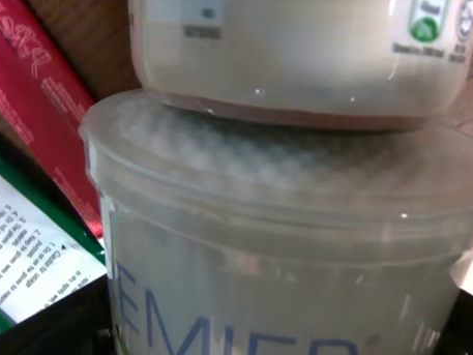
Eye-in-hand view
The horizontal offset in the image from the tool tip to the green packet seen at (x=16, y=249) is 99 mm left.
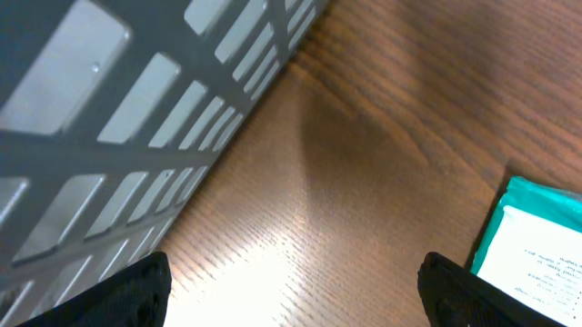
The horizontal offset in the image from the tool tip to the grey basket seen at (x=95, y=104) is 52 mm left.
